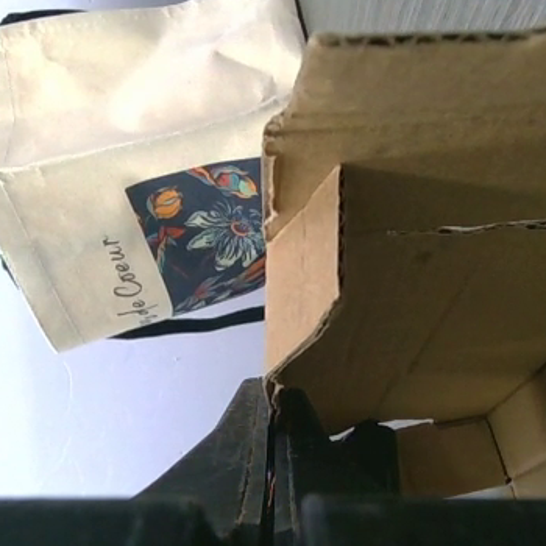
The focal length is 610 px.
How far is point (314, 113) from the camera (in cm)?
8.3
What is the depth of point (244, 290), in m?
0.609
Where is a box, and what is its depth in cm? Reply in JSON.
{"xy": [523, 226], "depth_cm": 10.8}
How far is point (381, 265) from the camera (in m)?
0.119
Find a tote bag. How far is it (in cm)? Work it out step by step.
Position in the image: (114, 173)
Edges: (108, 11), (184, 312)
Apparent span = √((184 − 108)² + (312 − 11)²) = 310 px
Real span ≈ 24.7 cm
Distance = focal length × real span ÷ apparent span = 610 × 24.7 ÷ 310 = 48.6 cm
